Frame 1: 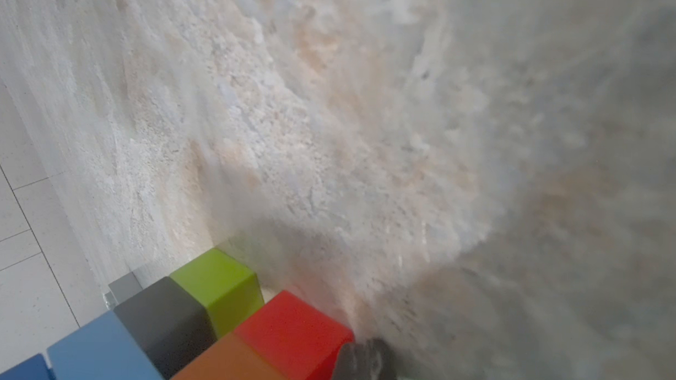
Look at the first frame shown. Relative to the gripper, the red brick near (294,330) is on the left.
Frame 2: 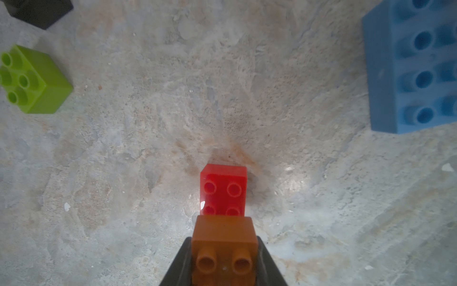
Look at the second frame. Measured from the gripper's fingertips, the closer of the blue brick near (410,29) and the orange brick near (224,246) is the orange brick.
